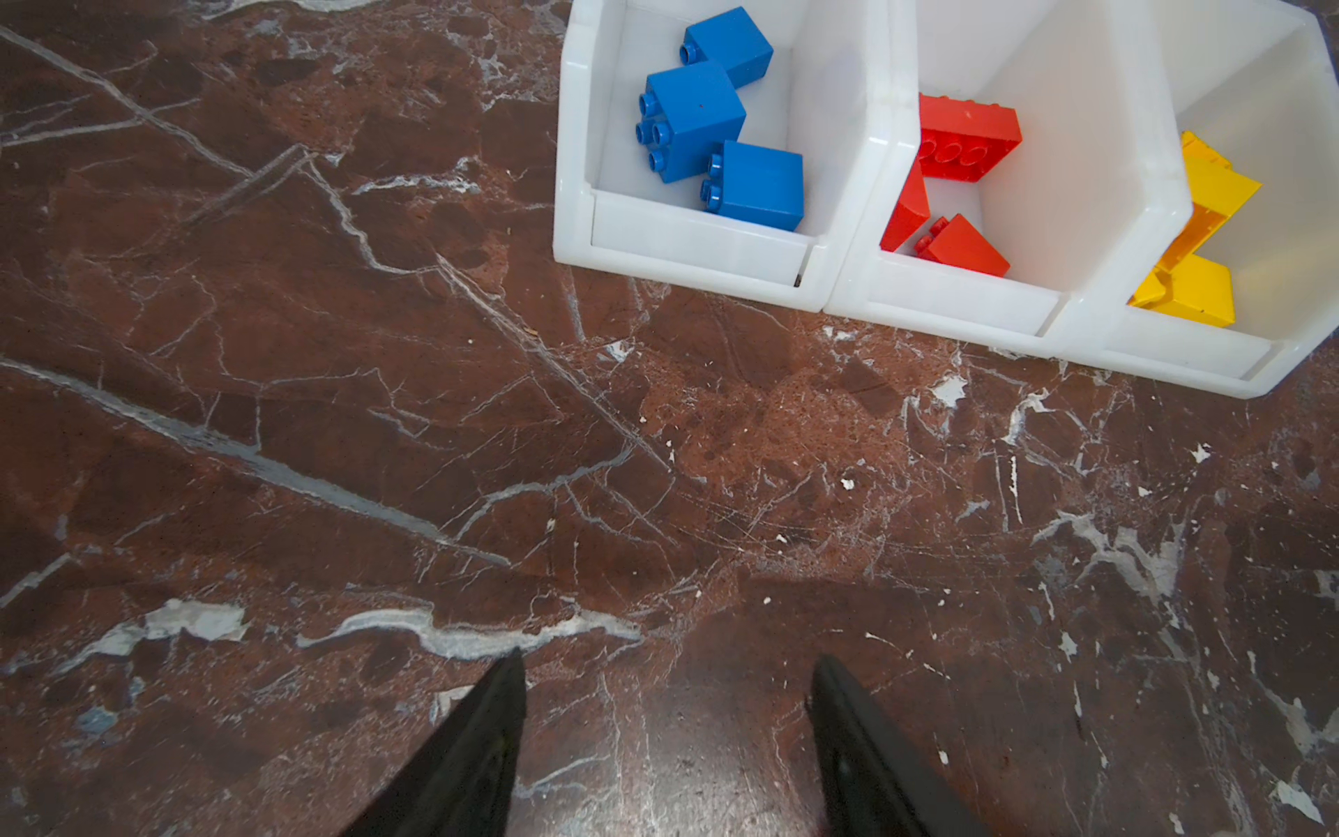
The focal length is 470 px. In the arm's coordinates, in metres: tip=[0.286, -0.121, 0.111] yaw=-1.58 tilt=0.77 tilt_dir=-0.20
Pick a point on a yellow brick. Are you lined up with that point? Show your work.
Yellow brick: at (1201, 280)
Going straight down, the gripper lands at: (617, 624)
Gap right in the image ≈ 0.301 m
Gap up in the image ≈ 0.154 m
Image right, in the arm's axes = (cos(yaw), sin(yaw)) = (cos(-1.58), sin(-1.58)) = (-0.009, -1.000)
Image up, in the arm's axes = (-sin(yaw), cos(yaw)) = (1.000, -0.009)
Move = gap right × image right + gap up × image up = 0.301 × (-0.009, -1.000) + 0.154 × (1.000, -0.009) = (0.151, -0.302) m
Goal = tip + move = (0.286, -0.121) + (0.151, -0.302) = (0.437, -0.423) m
Length of the move = √(0.151² + (-0.302)²) = 0.338 m
Lined up (within 0.02 m)? 0.338 ≥ 0.02, so no
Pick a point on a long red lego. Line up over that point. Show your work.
Long red lego: at (909, 219)
Going straight down, the gripper lands at: (617, 624)
Gap right in the image ≈ 0.134 m
Gap up in the image ≈ 0.172 m
Image right, in the arm's axes = (cos(yaw), sin(yaw)) = (cos(-1.58), sin(-1.58)) = (-0.009, -1.000)
Image up, in the arm's axes = (-sin(yaw), cos(yaw)) = (1.000, -0.009)
Move = gap right × image right + gap up × image up = 0.134 × (-0.009, -1.000) + 0.172 × (1.000, -0.009) = (0.171, -0.136) m
Goal = tip + move = (0.286, -0.121) + (0.171, -0.136) = (0.457, -0.257) m
Length of the move = √(0.171² + (-0.136)²) = 0.218 m
Lined up before moving (within 0.02 m)? 0.218 ≥ 0.02, so no
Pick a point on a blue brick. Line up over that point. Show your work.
Blue brick: at (755, 178)
Going straight down, the gripper lands at: (617, 624)
Gap right in the image ≈ 0.055 m
Gap up in the image ≈ 0.179 m
Image right, in the arm's axes = (cos(yaw), sin(yaw)) = (cos(-1.58), sin(-1.58)) = (-0.009, -1.000)
Image up, in the arm's axes = (-sin(yaw), cos(yaw)) = (1.000, -0.009)
Move = gap right × image right + gap up × image up = 0.055 × (-0.009, -1.000) + 0.179 × (1.000, -0.009) = (0.179, -0.057) m
Goal = tip + move = (0.286, -0.121) + (0.179, -0.057) = (0.465, -0.178) m
Length of the move = √(0.179² + (-0.057)²) = 0.188 m
Lined up before moving (within 0.02 m)? 0.188 ≥ 0.02, so no
